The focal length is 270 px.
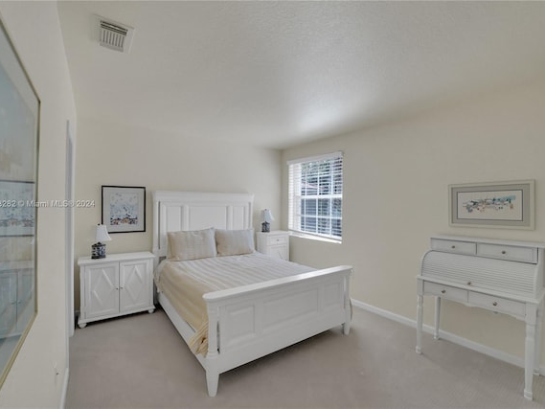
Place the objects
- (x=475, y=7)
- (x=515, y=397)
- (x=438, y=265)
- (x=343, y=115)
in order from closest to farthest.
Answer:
1. (x=475, y=7)
2. (x=515, y=397)
3. (x=438, y=265)
4. (x=343, y=115)

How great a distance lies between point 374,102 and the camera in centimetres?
277

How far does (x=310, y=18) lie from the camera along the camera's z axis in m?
1.56

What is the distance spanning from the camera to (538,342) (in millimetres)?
2244

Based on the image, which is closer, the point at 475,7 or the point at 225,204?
the point at 475,7

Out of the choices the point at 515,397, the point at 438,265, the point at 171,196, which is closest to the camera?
the point at 515,397

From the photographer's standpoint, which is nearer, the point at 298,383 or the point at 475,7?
the point at 475,7

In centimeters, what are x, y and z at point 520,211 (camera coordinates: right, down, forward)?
(219, 6, 236)

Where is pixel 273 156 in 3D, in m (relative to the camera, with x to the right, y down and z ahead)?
(0.02, -0.90, 5.13)

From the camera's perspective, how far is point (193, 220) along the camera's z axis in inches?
164

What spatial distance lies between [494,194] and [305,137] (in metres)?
2.53

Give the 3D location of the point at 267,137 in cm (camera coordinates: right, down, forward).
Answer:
(-7, -105, 429)

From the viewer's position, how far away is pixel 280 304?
2458 mm

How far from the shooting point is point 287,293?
2.50m

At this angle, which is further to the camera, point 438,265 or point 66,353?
point 438,265

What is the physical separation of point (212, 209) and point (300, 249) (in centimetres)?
165

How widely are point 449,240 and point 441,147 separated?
39.7 inches

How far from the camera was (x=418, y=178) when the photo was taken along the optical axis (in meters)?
3.11

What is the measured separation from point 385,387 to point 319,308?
0.84 m

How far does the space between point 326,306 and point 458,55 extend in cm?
241

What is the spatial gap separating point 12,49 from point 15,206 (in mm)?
422

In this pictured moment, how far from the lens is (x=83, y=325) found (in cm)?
311

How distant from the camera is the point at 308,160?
15.1 feet
